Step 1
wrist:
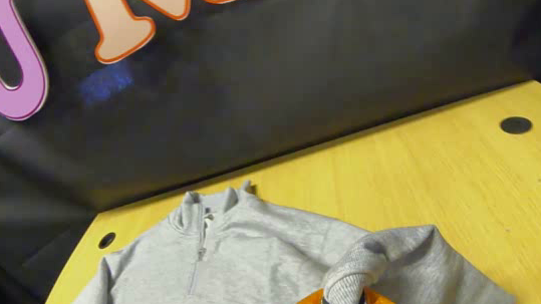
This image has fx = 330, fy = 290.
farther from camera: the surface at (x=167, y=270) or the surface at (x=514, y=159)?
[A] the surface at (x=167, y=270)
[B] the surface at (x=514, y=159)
A
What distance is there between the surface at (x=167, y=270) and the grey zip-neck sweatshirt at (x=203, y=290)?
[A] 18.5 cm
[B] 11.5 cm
B
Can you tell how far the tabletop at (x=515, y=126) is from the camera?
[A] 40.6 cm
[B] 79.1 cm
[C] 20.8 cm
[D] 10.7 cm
A
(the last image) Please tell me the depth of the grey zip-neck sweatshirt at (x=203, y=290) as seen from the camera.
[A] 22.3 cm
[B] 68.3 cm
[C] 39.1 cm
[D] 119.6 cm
C
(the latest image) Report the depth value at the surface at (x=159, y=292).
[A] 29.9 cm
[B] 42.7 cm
B
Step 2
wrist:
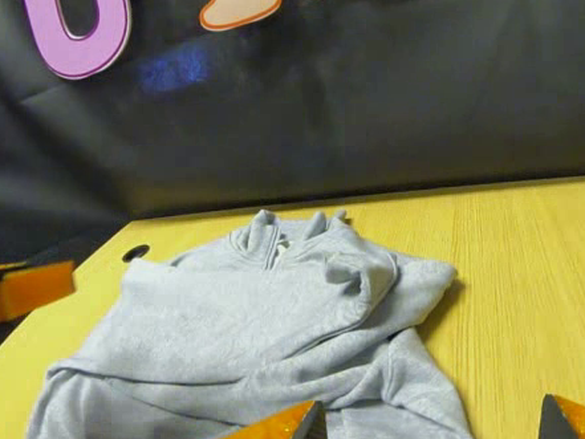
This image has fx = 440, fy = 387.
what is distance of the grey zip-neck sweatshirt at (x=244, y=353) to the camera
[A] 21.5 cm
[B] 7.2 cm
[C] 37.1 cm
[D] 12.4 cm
C
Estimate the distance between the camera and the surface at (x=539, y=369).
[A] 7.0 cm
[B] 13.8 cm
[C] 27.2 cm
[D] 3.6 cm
C
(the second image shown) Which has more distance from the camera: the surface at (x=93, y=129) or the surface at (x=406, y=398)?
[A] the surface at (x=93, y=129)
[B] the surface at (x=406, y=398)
A
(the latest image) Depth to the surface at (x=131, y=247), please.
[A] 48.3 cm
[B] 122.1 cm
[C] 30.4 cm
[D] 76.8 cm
D
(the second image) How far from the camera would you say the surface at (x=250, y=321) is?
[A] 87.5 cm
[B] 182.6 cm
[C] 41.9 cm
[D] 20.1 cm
C
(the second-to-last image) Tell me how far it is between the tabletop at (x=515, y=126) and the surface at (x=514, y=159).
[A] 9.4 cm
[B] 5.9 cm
A
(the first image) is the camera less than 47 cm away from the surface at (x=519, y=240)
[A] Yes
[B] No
A
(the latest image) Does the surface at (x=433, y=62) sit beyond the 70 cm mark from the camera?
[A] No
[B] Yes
A
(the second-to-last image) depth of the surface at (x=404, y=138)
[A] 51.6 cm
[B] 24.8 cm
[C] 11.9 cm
A
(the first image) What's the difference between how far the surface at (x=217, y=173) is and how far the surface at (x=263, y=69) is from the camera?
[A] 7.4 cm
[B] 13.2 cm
B
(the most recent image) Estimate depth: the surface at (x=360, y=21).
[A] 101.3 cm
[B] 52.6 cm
B
